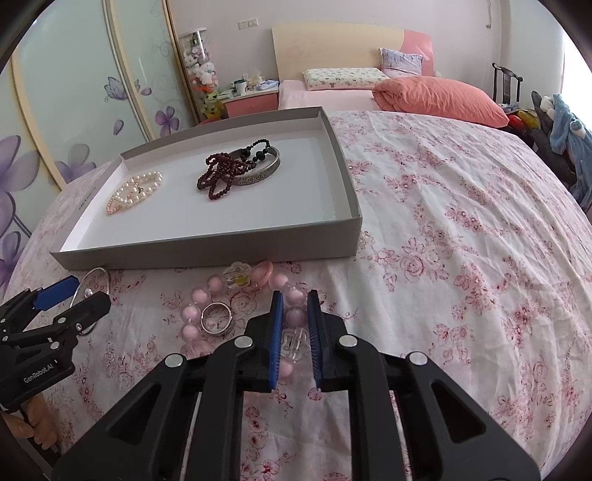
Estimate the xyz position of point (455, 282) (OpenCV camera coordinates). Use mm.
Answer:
(105, 27, 121)

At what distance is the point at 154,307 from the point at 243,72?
86.69 inches

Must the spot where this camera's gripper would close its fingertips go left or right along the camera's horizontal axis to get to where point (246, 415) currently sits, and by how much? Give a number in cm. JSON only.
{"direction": "left", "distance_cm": 2.6}

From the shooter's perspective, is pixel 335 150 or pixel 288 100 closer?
pixel 335 150

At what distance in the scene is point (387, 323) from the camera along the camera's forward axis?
114 mm

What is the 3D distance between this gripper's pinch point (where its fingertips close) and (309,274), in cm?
2.1

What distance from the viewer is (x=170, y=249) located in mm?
133

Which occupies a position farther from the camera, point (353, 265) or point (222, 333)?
point (353, 265)

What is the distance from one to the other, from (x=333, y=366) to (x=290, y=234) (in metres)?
0.07

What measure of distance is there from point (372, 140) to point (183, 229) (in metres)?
0.23

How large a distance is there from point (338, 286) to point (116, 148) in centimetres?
145.6

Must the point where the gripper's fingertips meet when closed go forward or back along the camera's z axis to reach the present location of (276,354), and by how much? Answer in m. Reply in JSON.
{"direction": "back", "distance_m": 0.055}

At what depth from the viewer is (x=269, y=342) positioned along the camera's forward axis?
76 millimetres

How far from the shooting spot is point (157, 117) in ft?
4.20

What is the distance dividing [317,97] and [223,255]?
4.825 ft

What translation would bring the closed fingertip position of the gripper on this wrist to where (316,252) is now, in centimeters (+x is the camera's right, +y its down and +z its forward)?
(1.1, -2.9, 0.9)

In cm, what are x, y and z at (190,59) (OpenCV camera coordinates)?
(-88.3, -151.8, 130.9)

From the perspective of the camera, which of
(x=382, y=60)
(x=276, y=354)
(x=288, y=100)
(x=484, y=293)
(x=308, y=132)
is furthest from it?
(x=382, y=60)

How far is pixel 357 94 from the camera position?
1255 millimetres

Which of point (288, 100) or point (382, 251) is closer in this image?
point (382, 251)

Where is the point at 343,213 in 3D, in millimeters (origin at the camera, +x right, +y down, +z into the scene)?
(35, -19, 162)

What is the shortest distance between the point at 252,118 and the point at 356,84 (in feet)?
4.97

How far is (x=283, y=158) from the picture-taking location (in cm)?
23.0

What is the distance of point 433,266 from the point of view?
13.2 centimetres

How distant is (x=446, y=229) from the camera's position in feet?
0.49

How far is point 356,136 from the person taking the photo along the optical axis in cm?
25.8

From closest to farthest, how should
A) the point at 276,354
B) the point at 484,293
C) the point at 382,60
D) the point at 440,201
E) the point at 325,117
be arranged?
the point at 276,354 < the point at 484,293 < the point at 440,201 < the point at 325,117 < the point at 382,60
